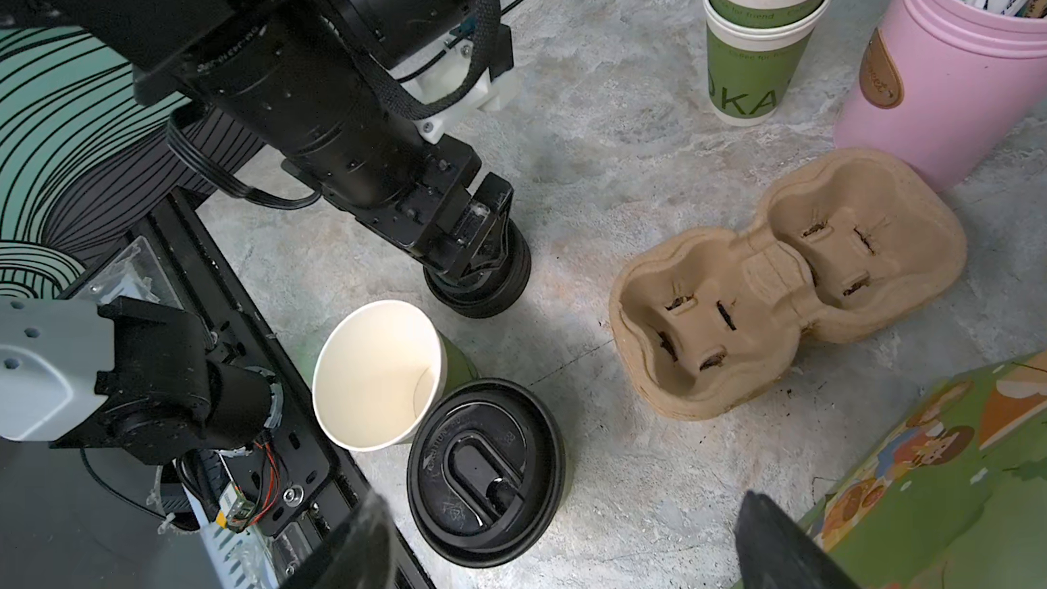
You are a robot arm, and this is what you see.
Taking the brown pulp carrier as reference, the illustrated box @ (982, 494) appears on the right side in the photo.
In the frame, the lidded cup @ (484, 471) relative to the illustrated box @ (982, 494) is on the left.
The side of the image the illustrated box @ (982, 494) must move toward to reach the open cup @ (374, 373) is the left.
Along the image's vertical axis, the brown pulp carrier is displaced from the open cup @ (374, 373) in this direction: up.
